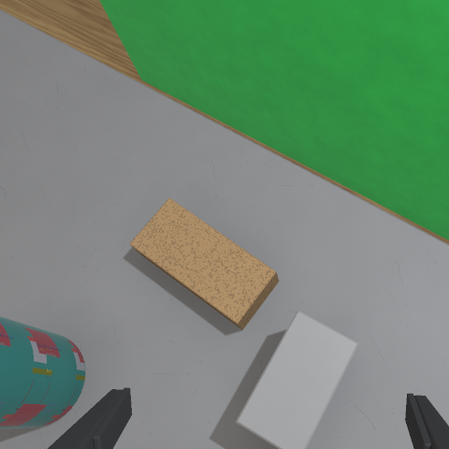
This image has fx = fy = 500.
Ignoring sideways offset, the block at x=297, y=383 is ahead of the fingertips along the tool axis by 14.7 cm.
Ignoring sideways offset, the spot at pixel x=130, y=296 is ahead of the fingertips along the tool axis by 23.7 cm.
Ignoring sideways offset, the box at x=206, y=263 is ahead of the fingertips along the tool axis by 22.3 cm.
